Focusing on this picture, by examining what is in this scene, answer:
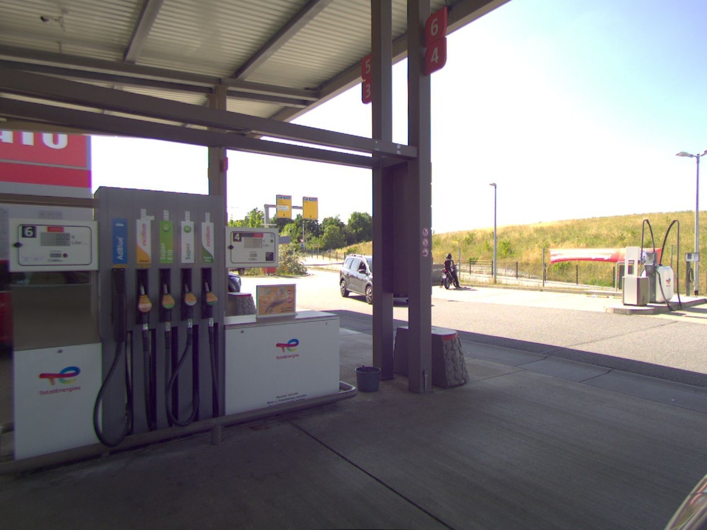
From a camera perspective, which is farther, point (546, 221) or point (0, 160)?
point (546, 221)

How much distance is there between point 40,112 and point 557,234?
52924 mm

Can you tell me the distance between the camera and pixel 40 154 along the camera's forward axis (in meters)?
25.0

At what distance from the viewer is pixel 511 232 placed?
57045mm

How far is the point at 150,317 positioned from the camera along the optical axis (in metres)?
3.45

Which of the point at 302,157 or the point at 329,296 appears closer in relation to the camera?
the point at 302,157

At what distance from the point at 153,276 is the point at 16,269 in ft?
2.83

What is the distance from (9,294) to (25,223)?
4522mm

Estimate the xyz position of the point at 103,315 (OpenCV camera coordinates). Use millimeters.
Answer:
(-1895, 369, 3390)

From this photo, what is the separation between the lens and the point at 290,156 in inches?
192

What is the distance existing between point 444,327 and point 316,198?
175ft

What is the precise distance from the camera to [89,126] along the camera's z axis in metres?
3.75

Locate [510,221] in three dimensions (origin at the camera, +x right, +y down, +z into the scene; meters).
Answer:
(22.57, -5.95, 62.12)

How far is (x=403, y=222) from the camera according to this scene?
5512mm

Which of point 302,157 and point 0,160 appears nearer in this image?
point 302,157

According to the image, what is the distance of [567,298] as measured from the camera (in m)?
15.8

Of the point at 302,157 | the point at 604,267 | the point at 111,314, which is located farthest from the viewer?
the point at 604,267

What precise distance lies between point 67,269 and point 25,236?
13.0 inches

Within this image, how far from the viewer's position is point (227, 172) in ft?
35.1

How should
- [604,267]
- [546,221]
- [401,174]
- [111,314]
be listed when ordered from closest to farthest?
[111,314]
[401,174]
[604,267]
[546,221]

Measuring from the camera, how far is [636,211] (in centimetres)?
5910

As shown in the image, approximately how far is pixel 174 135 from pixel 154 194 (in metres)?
0.82

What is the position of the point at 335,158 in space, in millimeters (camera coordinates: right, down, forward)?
(-210, -1194, 5122)
